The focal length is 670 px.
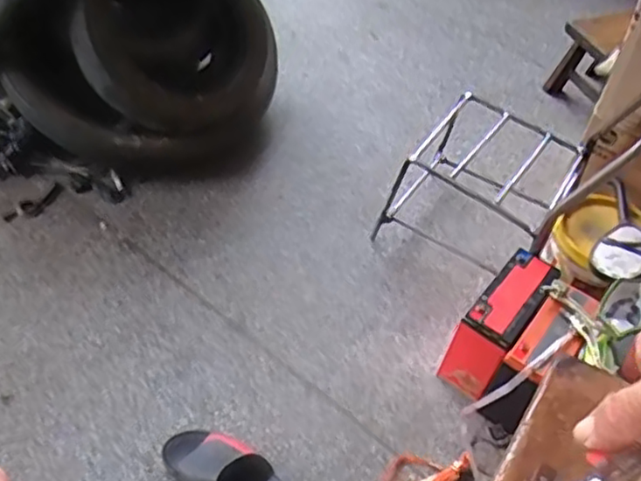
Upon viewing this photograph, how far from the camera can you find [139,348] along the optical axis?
1056 mm

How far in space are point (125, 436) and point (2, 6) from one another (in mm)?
773

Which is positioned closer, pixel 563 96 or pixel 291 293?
pixel 291 293

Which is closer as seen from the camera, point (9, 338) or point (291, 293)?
point (9, 338)

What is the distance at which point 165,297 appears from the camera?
44.41 inches

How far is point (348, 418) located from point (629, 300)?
442 mm

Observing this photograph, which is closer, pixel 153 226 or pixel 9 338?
pixel 9 338

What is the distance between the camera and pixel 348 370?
106.6 cm

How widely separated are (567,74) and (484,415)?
0.97 meters

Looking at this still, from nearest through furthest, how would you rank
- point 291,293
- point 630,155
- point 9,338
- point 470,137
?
point 630,155, point 9,338, point 291,293, point 470,137

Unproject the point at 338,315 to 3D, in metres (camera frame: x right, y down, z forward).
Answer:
(0.032, 0.128, 1.142)

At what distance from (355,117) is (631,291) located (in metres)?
0.76

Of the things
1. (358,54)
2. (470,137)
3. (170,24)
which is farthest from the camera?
(358,54)

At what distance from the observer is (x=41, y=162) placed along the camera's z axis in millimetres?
1298

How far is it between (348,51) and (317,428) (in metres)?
1.06

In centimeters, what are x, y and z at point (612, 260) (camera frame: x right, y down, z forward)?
(44.6, 3.0, 101.7)

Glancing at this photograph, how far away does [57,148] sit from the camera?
51.52 inches

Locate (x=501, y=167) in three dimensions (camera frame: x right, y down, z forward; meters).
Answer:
(0.410, -0.165, 1.506)

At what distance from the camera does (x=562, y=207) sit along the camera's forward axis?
102.8 cm

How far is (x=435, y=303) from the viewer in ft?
3.87

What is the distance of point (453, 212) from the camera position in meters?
1.33

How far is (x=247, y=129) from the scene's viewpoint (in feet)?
4.90

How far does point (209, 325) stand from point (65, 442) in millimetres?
278
